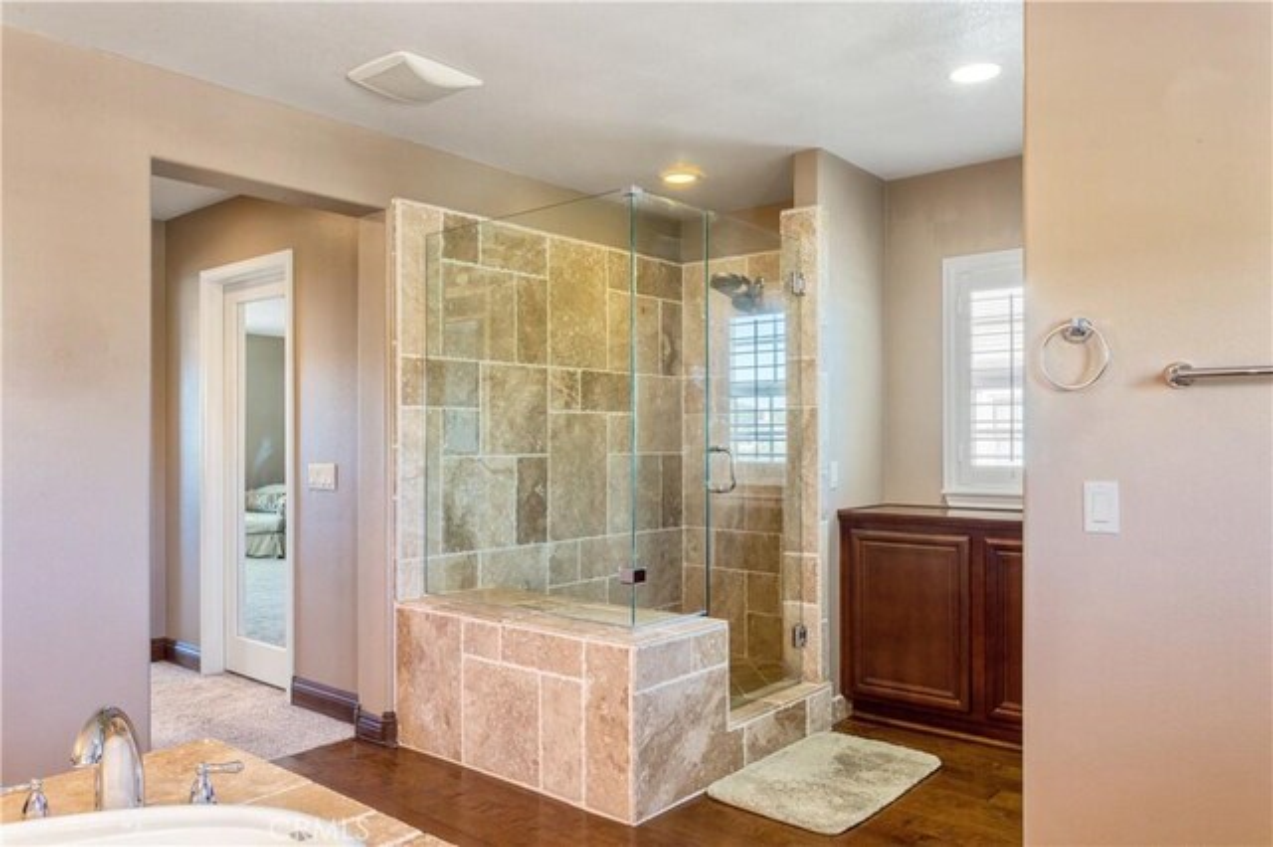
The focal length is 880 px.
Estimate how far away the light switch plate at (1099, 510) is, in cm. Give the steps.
Edge pixels: (1101, 480), (1101, 534)
True size ≈ 12.1 cm
Size in pixels = 534 - 480 = 54 px
Depth = focal length · true size / size in pixels = 880 · 12.1 / 54 = 197.2 cm
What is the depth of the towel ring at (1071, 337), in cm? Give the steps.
Edge pixels: (1072, 317), (1072, 393)
True size ≈ 17.1 cm
Size in pixels = 393 - 317 = 76 px
Depth = focal length · true size / size in pixels = 880 · 17.1 / 76 = 198.0 cm
